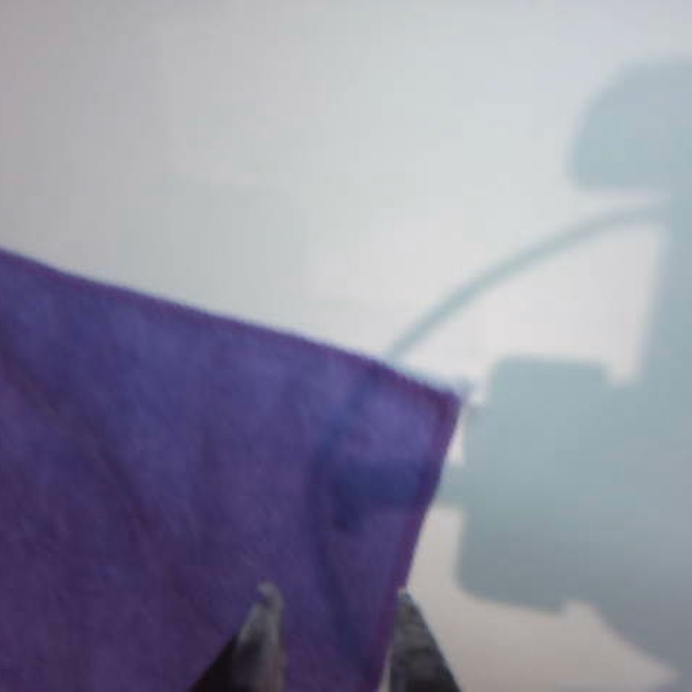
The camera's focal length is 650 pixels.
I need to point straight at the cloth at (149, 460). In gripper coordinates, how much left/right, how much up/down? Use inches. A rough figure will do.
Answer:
3 in to the left; 2 in down.
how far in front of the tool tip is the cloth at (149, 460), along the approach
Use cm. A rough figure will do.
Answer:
8 cm.
